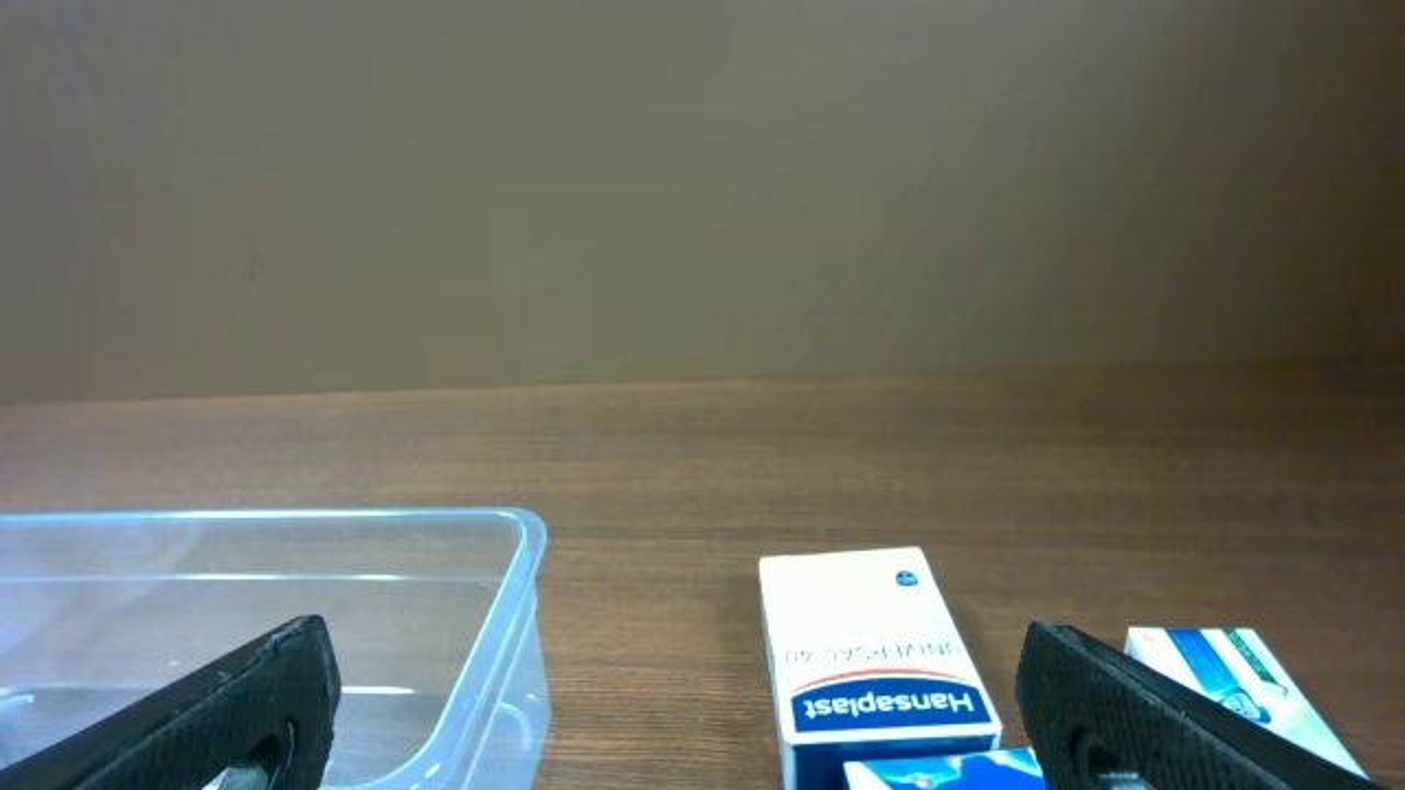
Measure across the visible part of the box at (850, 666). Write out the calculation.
True size: about 8.0 cm
Opposite edges: (770, 676), (967, 652)
Size in pixels = sqrt((967 - 770)^2 + (676 - 652)^2) = 198 px
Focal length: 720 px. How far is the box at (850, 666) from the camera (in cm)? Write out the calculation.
Distance = focal length * true size / size in pixels = 720 * 8.0 / 198 = 29.1 cm
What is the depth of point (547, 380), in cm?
64.9
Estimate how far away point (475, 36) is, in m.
0.52
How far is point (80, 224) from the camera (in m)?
0.60
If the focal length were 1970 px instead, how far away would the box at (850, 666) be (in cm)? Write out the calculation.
Distance = focal length * true size / size in pixels = 1970 * 8.0 / 198 = 79.6 cm
